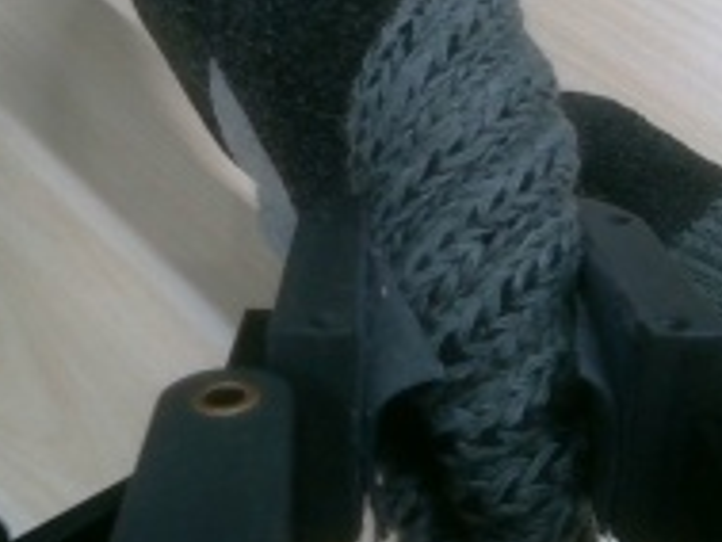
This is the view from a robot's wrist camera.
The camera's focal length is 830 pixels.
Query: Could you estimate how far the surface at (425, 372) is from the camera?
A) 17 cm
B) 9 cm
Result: B)
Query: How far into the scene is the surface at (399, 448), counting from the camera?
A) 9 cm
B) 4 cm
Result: A)
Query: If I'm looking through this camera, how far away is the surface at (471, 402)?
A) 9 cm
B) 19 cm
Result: A)
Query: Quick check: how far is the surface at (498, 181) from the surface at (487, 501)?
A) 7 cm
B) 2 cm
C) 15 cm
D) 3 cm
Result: D)
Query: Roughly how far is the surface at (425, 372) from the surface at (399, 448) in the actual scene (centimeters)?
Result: 1 cm.
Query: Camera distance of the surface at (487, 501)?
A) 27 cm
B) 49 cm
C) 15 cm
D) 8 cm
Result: D)
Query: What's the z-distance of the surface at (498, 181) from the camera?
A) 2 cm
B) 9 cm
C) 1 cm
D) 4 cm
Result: B)
